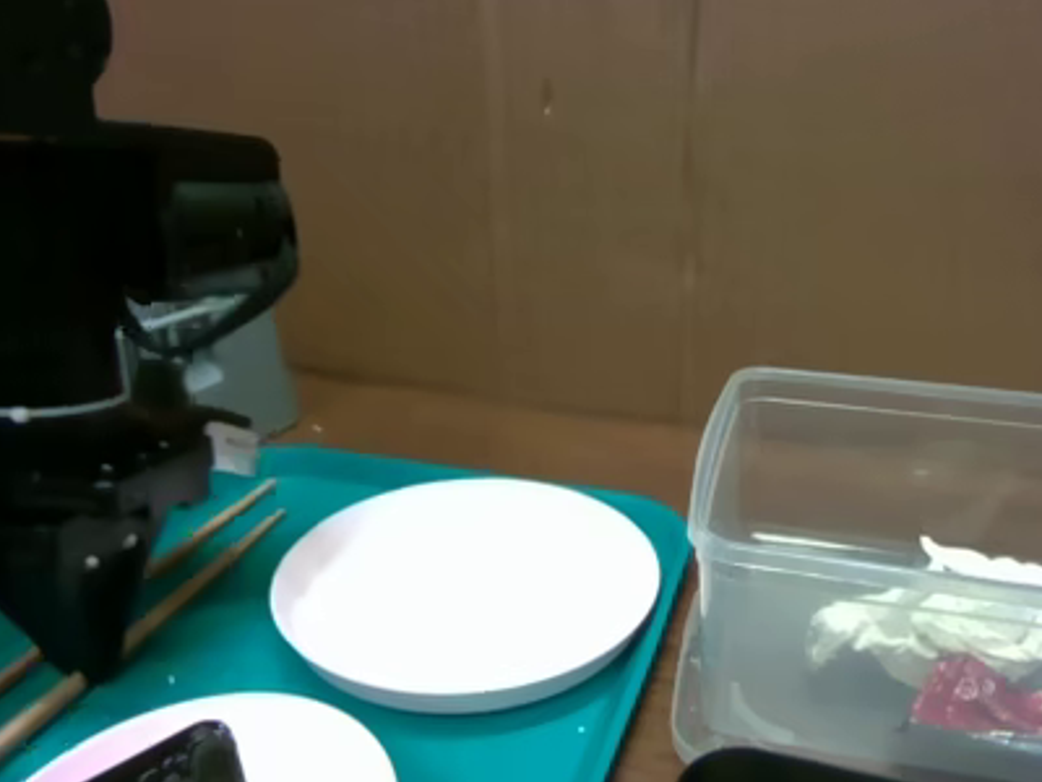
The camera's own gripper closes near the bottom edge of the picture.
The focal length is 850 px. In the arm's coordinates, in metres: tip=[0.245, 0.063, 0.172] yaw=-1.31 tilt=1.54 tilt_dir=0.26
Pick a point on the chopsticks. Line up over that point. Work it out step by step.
Chopsticks: pixel (37, 718)
Where the gripper would land: below the picture
Error right in the picture ≈ -0.237 m
Error up in the picture ≈ 0.182 m
Picture right, in the arm's axes = (cos(yaw), sin(yaw)) = (cos(-1.31), sin(-1.31)) = (0.258, -0.966)
Picture up, in the arm's axes = (-sin(yaw), cos(yaw)) = (0.966, 0.258)
Move = error right × picture right + error up × picture up = -0.237 × (0.258, -0.966) + 0.182 × (0.966, 0.258) = (0.115, 0.276) m
Goal = tip + move = (0.245, 0.063) + (0.115, 0.276) = (0.360, 0.339) m
Distance to move = √(0.115² + 0.276²) = 0.299 m
Lined up before moving (within 0.02 m)? 0.299 ≥ 0.02, so no
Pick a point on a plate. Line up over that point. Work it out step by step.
Plate: pixel (470, 593)
Where the gripper would land: below the picture
Error right in the picture ≈ -0.084 m
Error up in the picture ≈ 0.284 m
Picture right, in the arm's axes = (cos(yaw), sin(yaw)) = (cos(-1.31), sin(-1.31)) = (0.258, -0.966)
Picture up, in the arm's axes = (-sin(yaw), cos(yaw)) = (0.966, 0.258)
Move = error right × picture right + error up × picture up = -0.084 × (0.258, -0.966) + 0.284 × (0.966, 0.258) = (0.253, 0.154) m
Goal = tip + move = (0.245, 0.063) + (0.253, 0.154) = (0.498, 0.217) m
Distance to move = √(0.253² + 0.154²) = 0.296 m
Lined up before moving (within 0.02 m)? 0.296 ≥ 0.02, so no
